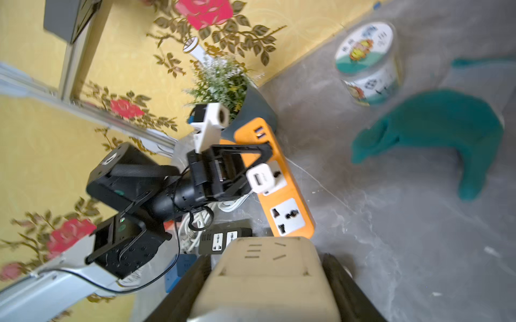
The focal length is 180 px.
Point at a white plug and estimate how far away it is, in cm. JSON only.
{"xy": [261, 179], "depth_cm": 18.8}
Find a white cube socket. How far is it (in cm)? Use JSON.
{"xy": [268, 278], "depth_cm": 7.1}
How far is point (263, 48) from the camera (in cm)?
48.8
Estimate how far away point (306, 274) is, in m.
0.073
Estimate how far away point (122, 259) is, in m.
0.235
